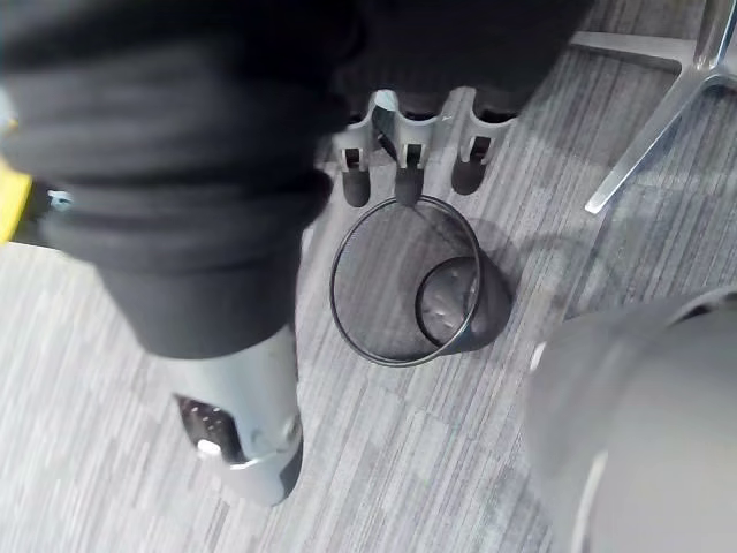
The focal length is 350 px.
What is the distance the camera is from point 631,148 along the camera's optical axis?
53.8cm

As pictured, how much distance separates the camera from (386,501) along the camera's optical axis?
0.647 metres

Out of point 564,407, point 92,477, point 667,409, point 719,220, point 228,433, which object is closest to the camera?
point 228,433

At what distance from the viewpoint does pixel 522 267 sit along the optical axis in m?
0.602

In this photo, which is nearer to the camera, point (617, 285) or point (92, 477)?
point (617, 285)

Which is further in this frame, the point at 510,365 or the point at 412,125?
the point at 510,365

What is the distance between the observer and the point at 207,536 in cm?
88.7

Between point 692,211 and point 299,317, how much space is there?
0.750 metres

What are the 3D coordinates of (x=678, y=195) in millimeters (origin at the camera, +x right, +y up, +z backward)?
(464, 132, -502)

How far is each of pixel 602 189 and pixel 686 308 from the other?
537 millimetres

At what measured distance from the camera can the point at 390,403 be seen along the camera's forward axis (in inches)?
26.92

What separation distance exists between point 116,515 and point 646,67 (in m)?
1.783

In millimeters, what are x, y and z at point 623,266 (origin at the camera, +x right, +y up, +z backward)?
(397, 30, -522)

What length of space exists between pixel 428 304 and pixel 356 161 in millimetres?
575

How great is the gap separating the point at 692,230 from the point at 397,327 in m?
0.473

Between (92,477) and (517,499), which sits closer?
(517,499)

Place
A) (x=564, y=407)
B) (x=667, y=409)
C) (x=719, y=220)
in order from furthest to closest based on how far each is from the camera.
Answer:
(x=719, y=220)
(x=564, y=407)
(x=667, y=409)

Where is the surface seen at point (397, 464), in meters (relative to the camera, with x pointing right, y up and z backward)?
(0.073, -0.333, -0.650)

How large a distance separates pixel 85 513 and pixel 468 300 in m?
1.584

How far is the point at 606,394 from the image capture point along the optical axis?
12.3 cm

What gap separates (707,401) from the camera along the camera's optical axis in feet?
0.294

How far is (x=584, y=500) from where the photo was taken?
0.112 metres

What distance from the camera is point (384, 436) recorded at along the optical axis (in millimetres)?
677
